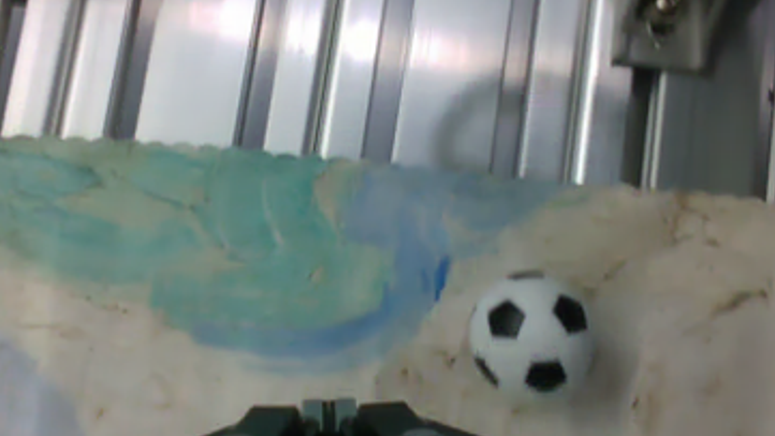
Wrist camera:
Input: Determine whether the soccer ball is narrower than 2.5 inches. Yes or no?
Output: Yes.
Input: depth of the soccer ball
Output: 10.0 inches.
